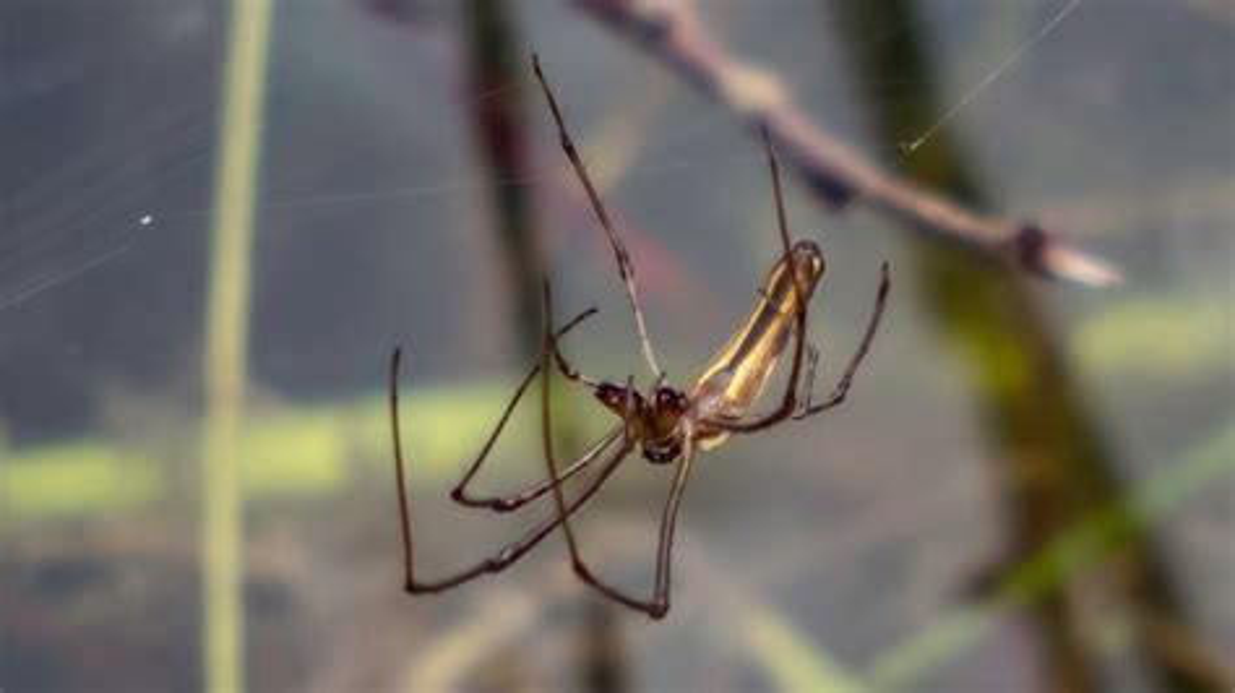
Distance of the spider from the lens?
105 mm

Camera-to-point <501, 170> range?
130 mm

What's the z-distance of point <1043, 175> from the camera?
135 mm

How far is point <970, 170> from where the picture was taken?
134 mm

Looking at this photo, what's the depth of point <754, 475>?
133 mm

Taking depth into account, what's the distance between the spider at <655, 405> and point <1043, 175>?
37 mm

